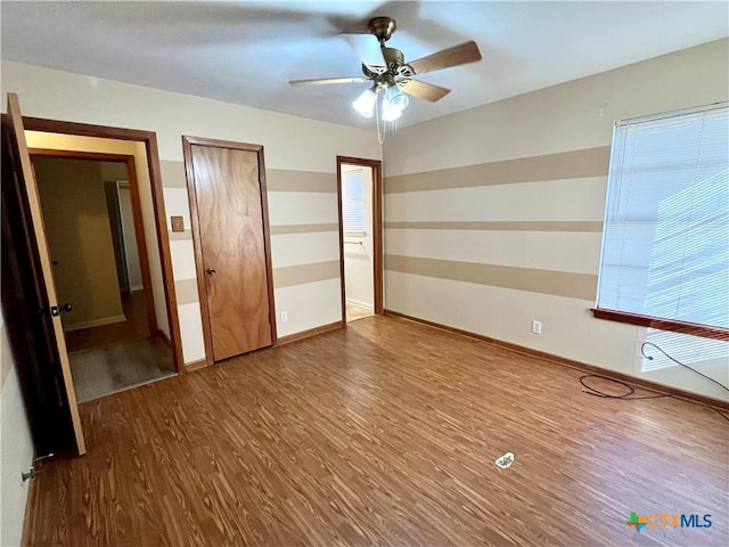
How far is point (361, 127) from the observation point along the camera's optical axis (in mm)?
4133

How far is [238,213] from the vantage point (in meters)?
3.33

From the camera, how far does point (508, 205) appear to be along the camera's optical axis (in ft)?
11.0

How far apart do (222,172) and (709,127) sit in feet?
12.4

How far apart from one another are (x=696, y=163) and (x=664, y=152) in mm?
206

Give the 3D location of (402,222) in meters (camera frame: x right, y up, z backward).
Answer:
(0.50, 0.66, -4.41)

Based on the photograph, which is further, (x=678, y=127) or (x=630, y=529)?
(x=678, y=127)

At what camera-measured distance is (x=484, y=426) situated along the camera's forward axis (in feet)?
7.43

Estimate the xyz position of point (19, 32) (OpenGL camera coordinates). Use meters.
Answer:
(-1.90, 1.33, -1.87)

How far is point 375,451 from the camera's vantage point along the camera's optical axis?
205cm

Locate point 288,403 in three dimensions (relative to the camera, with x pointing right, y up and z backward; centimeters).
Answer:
(-58, -100, -260)

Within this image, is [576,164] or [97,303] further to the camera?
[97,303]

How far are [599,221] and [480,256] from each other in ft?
3.67

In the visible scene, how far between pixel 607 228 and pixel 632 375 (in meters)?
1.22

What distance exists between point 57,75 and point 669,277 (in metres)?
4.65

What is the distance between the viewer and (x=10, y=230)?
2.04m

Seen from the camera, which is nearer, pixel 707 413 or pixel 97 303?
pixel 707 413

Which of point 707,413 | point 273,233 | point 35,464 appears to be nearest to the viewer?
point 35,464

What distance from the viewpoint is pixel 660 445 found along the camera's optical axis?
6.73 feet

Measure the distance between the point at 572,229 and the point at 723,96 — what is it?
1.20 m

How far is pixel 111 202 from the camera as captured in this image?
615 cm

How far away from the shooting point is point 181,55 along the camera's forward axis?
2.21 metres

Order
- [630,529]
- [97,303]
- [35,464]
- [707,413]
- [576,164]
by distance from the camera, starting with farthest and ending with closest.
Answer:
1. [97,303]
2. [576,164]
3. [707,413]
4. [35,464]
5. [630,529]
